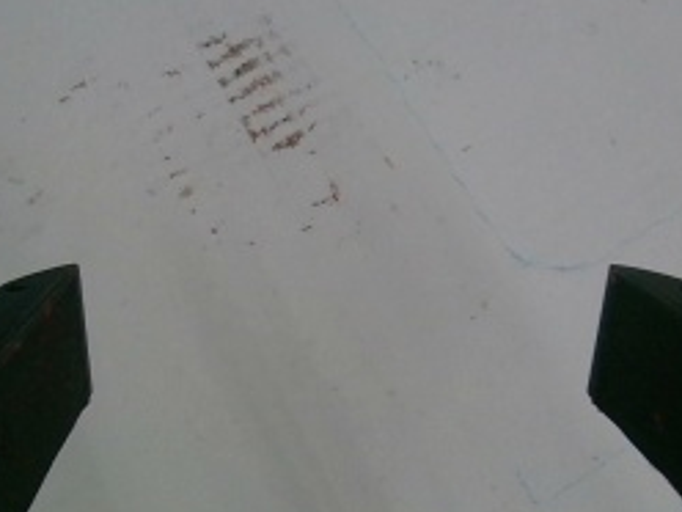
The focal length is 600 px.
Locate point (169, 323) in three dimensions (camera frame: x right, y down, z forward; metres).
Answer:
(-0.075, 0.029, 0.253)

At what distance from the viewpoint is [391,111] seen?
0.982 ft

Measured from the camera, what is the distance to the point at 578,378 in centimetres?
27.2

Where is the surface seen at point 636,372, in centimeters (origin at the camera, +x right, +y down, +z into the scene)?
(4.4, 1.7, 9.3)

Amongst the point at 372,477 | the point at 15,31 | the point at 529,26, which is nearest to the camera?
the point at 372,477

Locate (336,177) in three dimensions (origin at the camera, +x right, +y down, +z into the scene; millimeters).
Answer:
(-3, -37, 285)

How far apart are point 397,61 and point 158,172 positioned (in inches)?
5.23

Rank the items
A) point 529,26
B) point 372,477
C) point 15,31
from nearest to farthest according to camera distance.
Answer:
1. point 372,477
2. point 15,31
3. point 529,26

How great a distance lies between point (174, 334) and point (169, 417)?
0.113ft

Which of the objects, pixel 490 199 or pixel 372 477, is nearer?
pixel 372 477

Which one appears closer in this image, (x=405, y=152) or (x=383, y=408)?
(x=383, y=408)

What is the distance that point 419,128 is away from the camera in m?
0.30

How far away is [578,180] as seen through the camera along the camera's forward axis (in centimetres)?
30.2

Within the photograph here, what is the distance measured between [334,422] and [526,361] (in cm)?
8.9

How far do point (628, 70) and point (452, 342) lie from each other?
177 millimetres

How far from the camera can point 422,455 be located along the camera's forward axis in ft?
0.83

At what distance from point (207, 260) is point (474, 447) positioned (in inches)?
5.49

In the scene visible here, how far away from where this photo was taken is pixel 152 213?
267 mm

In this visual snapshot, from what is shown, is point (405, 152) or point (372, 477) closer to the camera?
point (372, 477)

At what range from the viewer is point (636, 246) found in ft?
0.97

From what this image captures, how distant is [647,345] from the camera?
0.09m

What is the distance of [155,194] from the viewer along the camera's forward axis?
0.27 metres
